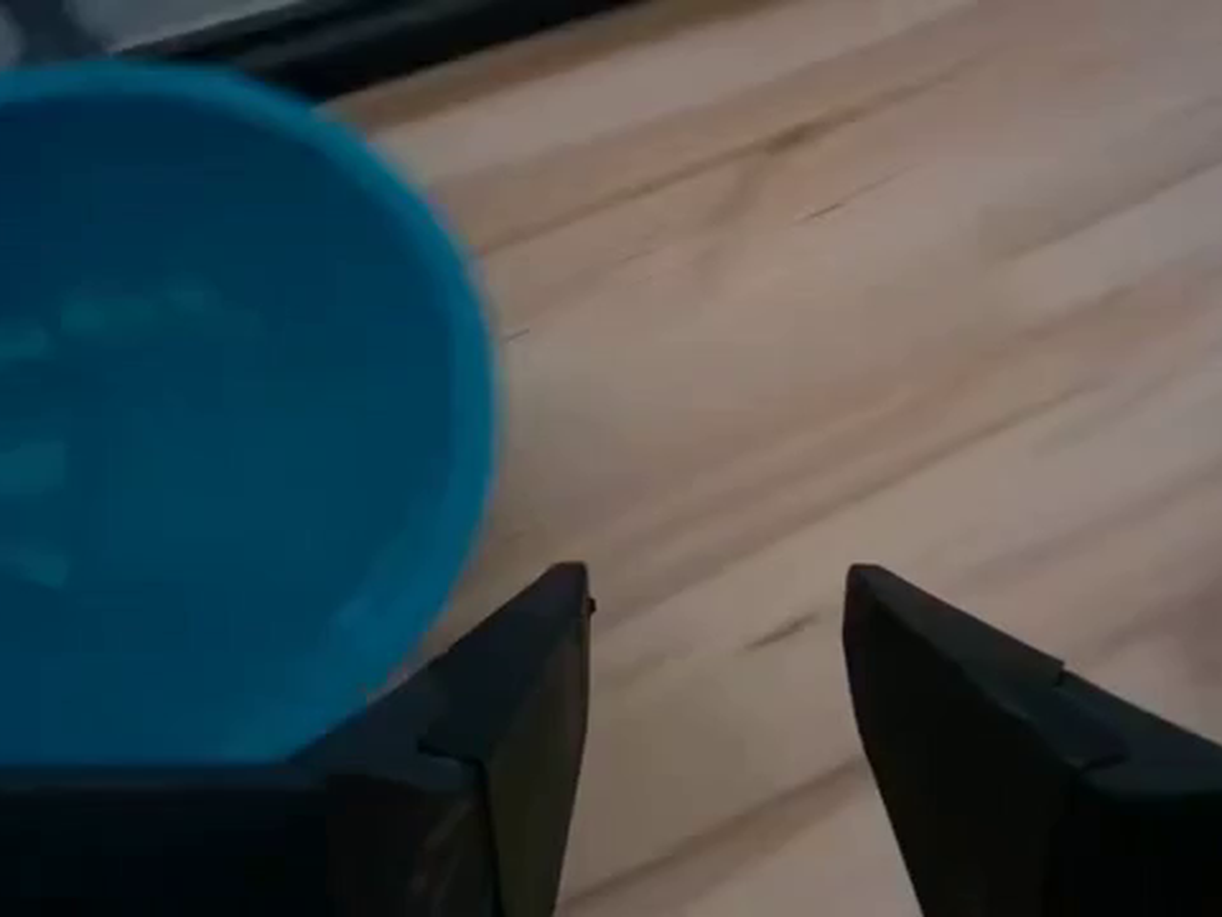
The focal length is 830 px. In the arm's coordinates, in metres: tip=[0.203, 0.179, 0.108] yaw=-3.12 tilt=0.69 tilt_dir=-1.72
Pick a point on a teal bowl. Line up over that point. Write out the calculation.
Teal bowl: at (118, 406)
Where the gripper would land: (639, 679)
Gap right in the image: about -0.141 m
Gap up in the image: about 0.069 m
Image right, in the arm's axes = (cos(yaw), sin(yaw)) = (cos(-3.12), sin(-3.12)) = (-1.000, -0.022)
Image up, in the arm's axes = (-sin(yaw), cos(yaw)) = (0.022, -1.000)
Move = gap right * image right + gap up * image up = -0.141 * (-1.000, -0.022) + 0.069 * (0.022, -1.000) = (0.143, -0.066) m
Goal = tip + move = (0.203, 0.179) + (0.143, -0.066) = (0.346, 0.113) m
Length of the move = sqrt(0.143^2 + (-0.066)^2) = 0.157 m
Already lined up (within 0.02 m)? 0.157 >= 0.02, so no
